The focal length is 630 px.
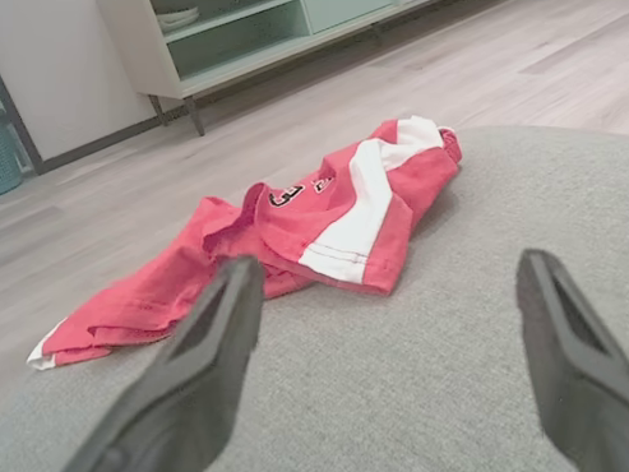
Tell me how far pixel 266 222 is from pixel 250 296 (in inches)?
11.66

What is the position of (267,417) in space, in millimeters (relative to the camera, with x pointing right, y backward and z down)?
(-22, -301, 85)

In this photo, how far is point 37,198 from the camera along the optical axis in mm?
2058

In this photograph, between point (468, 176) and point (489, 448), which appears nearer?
point (489, 448)

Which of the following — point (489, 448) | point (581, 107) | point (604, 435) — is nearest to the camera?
point (604, 435)

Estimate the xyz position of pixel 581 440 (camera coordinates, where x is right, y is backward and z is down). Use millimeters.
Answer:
(34, -77, 26)

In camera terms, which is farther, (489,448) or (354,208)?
(354,208)

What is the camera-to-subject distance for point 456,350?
11.43 inches

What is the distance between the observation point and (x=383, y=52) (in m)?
2.57

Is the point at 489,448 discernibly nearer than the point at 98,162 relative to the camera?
Yes

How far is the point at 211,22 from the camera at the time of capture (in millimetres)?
2175

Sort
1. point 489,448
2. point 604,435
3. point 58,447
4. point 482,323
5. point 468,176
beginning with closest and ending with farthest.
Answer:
point 604,435 < point 489,448 < point 482,323 < point 58,447 < point 468,176

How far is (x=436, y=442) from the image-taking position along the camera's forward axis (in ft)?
0.82

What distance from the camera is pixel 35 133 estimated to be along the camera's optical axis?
2.25 m

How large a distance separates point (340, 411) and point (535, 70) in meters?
1.80

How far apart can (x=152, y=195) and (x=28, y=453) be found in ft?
4.82

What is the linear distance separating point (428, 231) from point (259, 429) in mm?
169

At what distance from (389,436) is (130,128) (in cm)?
233.7

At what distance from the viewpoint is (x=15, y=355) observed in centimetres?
120.4

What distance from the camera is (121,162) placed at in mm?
2159

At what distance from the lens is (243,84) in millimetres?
2657

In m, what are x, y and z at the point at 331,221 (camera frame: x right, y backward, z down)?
(0.011, -0.390, -0.009)

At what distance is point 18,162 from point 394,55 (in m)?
1.43
